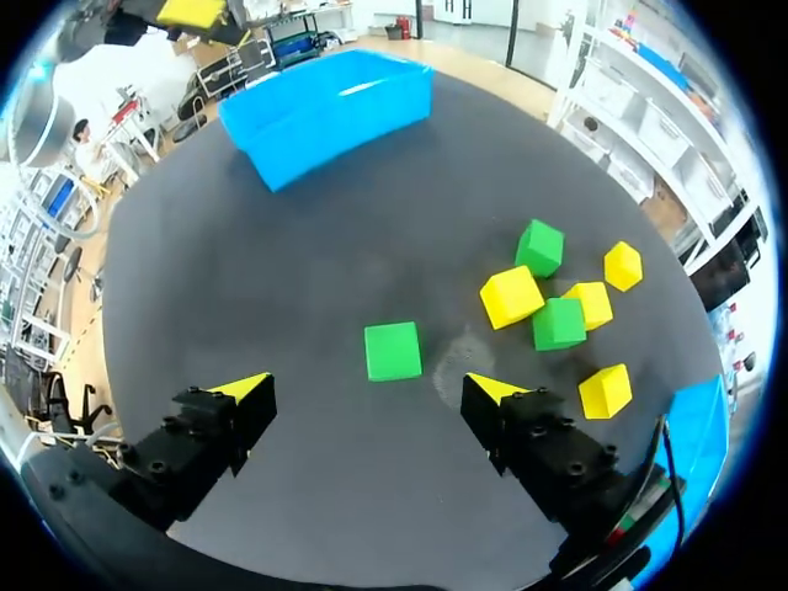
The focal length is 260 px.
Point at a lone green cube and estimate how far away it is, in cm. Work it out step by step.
Position in the image: (392, 351)
Edges: (389, 324), (395, 380)
Apparent size = √((395 − 389)² + (380 − 324)²) = 56 px
True size ≈ 2.9 cm
Distance = focal length × true size ÷ apparent size = 260 × 2.9 ÷ 56 = 13.5 cm
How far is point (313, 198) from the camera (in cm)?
22.4
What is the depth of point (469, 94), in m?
0.30
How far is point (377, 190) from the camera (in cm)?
22.1
